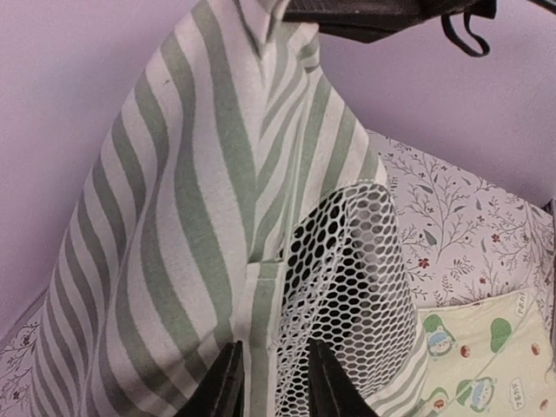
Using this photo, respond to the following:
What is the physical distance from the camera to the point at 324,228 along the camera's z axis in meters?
0.137

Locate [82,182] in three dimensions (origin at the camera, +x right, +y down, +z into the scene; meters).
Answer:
(-0.310, -0.036, 0.408)

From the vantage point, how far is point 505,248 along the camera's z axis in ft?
1.304

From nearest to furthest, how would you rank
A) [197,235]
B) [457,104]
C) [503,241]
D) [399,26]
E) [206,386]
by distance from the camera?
[206,386] < [197,235] < [399,26] < [503,241] < [457,104]

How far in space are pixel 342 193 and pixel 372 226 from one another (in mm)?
22

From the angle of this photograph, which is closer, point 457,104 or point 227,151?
point 227,151

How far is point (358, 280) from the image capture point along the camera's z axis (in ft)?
0.478

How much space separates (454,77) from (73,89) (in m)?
0.648

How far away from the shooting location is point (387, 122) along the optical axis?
2.044 feet

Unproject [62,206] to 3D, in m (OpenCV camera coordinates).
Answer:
(-0.339, 0.003, 0.387)

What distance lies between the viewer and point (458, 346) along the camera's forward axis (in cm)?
29.5

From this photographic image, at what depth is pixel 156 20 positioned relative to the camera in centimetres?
39.1

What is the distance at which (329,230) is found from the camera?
13.7 centimetres

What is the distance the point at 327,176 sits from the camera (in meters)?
0.134

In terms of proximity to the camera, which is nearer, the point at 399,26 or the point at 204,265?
the point at 204,265

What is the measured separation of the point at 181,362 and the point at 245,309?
29 millimetres

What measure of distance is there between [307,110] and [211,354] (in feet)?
0.343
